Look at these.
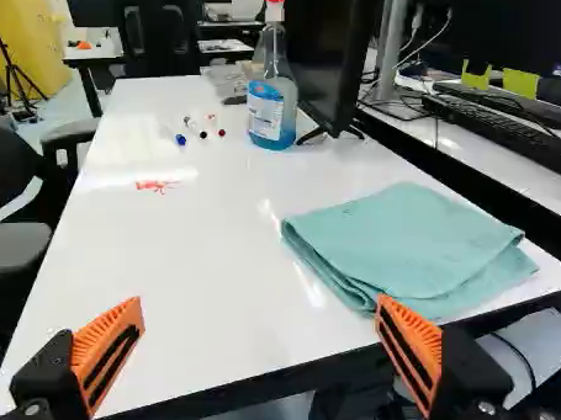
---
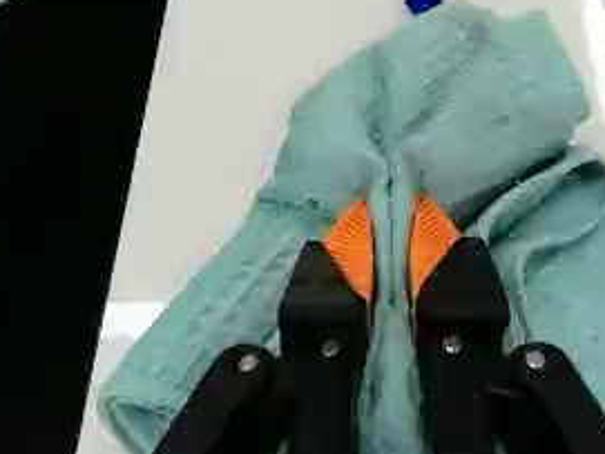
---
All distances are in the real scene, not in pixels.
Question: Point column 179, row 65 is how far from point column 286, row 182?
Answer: 95 mm.

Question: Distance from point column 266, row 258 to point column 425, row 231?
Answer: 65 mm.

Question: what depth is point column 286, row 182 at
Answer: 201 mm.

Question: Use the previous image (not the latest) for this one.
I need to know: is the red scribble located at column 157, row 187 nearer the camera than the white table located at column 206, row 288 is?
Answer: No.

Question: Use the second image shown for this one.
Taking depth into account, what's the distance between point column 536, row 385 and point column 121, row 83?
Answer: 482 mm.

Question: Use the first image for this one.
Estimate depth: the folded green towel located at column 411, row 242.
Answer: 358 mm.

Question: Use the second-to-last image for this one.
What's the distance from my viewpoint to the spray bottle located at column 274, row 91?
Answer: 563 mm.

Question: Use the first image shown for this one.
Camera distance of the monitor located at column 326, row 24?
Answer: 547 mm.

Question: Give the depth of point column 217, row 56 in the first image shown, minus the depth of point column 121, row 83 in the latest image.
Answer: 1331 mm.

